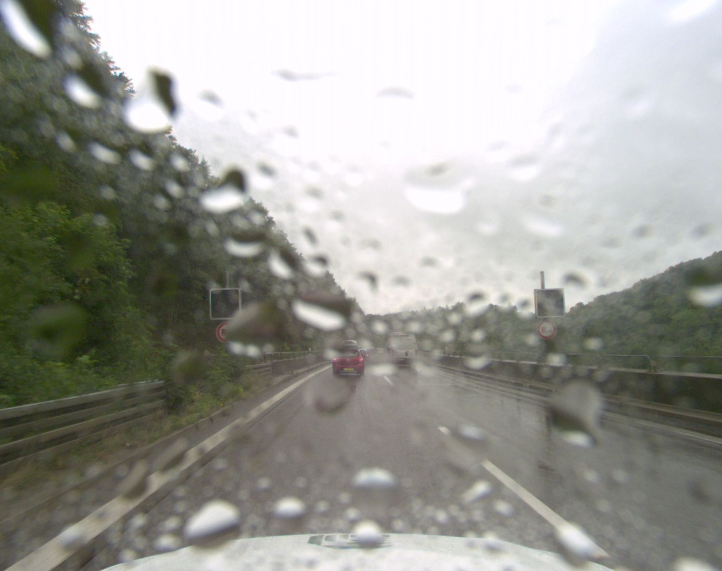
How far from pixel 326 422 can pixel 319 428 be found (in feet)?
2.44

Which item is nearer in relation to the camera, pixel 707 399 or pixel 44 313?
pixel 707 399

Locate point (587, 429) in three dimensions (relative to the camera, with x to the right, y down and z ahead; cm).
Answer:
(831, 528, 1836)

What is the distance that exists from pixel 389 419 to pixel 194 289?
390 inches

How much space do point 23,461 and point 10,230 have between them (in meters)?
7.75

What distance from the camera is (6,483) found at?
188 inches

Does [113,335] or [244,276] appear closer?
[113,335]

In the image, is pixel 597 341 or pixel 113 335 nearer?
pixel 113 335

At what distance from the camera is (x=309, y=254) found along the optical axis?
18301 mm

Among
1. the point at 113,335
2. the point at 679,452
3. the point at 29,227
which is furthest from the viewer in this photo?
the point at 113,335

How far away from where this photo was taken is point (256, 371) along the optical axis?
17.7m

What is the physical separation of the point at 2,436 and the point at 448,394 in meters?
37.0

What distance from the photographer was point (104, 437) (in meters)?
7.02

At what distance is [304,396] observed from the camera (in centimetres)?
2179

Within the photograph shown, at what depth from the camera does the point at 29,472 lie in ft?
17.0

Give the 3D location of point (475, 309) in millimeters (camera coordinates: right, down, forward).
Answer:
(4507, 998, 20171)

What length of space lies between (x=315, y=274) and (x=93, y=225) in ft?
24.2

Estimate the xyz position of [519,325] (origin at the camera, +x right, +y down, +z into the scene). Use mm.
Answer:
(6113, 1592, 19779)

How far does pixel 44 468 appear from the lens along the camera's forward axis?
5463mm

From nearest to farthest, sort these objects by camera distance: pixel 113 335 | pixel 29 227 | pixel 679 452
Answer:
pixel 679 452 → pixel 29 227 → pixel 113 335

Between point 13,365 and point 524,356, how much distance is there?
16784mm

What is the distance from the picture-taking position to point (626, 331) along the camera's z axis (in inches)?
725

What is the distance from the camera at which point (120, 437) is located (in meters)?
7.23
